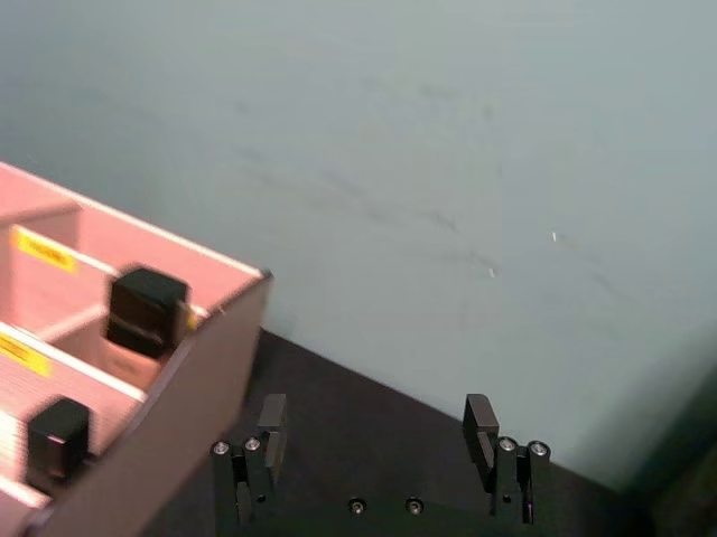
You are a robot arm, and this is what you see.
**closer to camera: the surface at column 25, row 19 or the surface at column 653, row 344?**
I'd say the surface at column 653, row 344.

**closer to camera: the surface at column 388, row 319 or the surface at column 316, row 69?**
I'd say the surface at column 316, row 69.

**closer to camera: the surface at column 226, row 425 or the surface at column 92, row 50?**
I'd say the surface at column 226, row 425.

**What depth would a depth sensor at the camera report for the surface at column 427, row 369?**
Maybe 48.0cm.

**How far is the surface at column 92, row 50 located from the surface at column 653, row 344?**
roughly 64.0cm

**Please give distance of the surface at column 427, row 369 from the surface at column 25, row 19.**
About 58.2cm apart.

